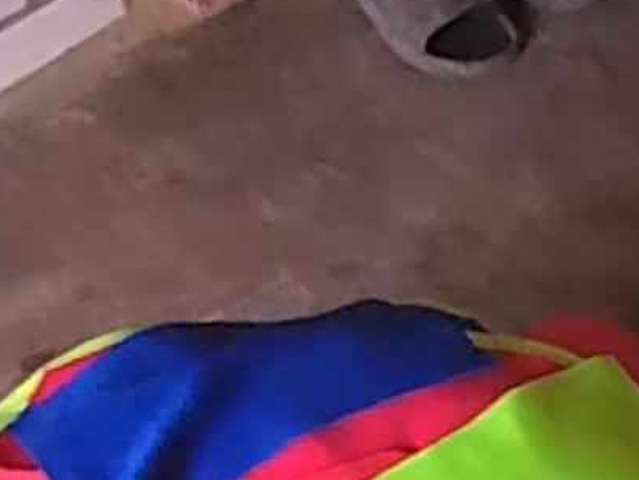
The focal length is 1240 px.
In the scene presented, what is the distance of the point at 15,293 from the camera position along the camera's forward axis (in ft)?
3.722

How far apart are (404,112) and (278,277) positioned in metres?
0.273

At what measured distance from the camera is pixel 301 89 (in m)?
1.302

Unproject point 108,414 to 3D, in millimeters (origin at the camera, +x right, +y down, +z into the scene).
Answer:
(-73, 61, 438)

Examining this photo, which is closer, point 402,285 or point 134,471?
point 134,471

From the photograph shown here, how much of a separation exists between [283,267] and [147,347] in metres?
0.640

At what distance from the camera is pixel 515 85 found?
4.151 feet

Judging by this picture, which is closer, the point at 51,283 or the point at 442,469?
the point at 442,469

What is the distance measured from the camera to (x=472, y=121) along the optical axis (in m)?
1.258

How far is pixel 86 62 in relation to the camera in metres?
1.317

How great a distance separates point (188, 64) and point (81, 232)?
23.9 centimetres

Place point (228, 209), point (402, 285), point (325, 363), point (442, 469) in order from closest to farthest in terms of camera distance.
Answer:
point (442, 469)
point (325, 363)
point (402, 285)
point (228, 209)

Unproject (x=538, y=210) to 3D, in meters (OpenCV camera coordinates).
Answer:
(0.207, -0.028, 1.172)

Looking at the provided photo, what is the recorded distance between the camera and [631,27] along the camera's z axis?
140.6cm

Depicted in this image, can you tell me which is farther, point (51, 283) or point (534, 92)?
point (534, 92)

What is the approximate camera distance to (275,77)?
131.3 cm

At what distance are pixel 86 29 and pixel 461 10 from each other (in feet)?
1.268

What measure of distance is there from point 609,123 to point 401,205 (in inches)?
9.47

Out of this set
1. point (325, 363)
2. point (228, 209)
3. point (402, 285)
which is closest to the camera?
point (325, 363)

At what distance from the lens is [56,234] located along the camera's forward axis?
1.183 m

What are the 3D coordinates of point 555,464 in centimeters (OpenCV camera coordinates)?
(7.8, 7.4, 40.1)

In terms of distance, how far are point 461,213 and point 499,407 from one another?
747 millimetres

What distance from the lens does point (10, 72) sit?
1284 millimetres
